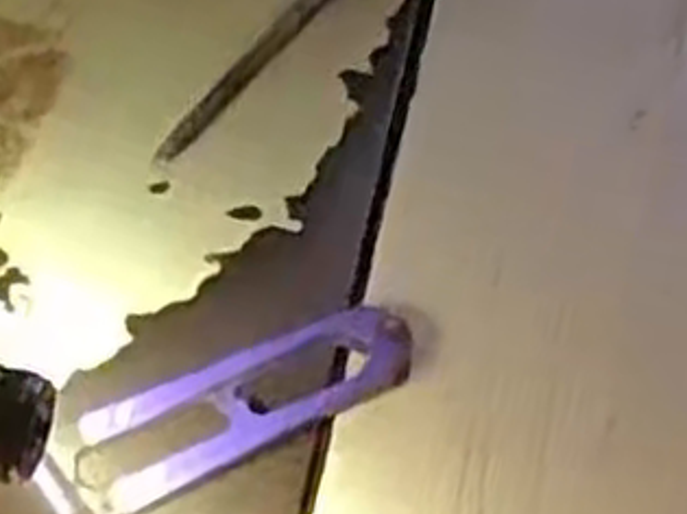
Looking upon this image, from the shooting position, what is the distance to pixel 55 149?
346mm

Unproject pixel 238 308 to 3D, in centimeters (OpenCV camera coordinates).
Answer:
(-2.3, 1.1, 32.7)

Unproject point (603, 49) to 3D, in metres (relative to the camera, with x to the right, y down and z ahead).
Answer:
(0.066, -0.053, 0.380)

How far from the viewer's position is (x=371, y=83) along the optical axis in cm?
37.0

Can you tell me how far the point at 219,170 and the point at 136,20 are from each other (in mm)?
55

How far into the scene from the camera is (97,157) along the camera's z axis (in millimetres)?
347

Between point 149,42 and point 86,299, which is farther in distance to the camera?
point 149,42

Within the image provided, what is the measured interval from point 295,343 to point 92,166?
7.0cm

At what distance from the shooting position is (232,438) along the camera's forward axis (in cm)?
29.9

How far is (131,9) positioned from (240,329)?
10.1 cm

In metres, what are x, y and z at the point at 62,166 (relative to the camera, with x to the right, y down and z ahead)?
(-0.065, -0.021, 0.344)

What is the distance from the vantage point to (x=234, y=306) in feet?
1.073

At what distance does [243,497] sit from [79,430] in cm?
3.5

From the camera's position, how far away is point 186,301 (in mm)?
327

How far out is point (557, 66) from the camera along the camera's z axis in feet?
1.232

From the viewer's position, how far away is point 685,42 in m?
0.384

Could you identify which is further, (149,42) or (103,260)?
(149,42)

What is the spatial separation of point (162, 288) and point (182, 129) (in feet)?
0.143

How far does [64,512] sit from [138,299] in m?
0.141

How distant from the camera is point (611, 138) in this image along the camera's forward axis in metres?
0.366
